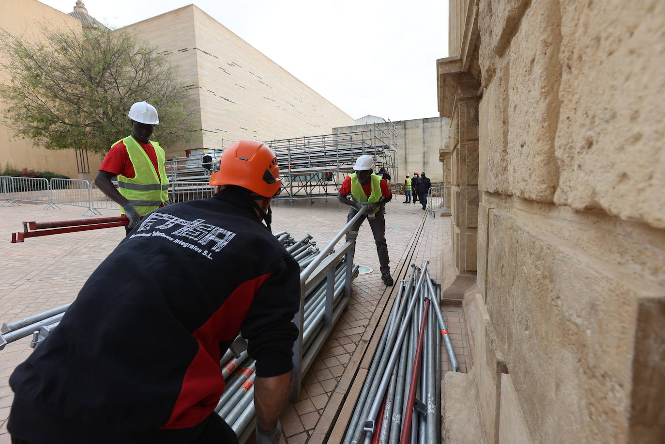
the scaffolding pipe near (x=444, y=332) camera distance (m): 3.494
